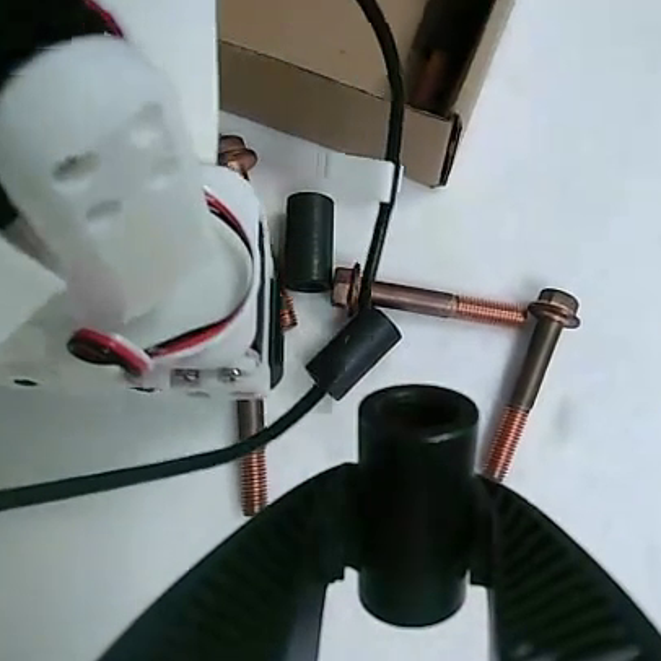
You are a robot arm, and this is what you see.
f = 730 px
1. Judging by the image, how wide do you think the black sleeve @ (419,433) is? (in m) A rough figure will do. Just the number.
0.02
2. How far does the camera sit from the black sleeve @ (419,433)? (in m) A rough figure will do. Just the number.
0.12
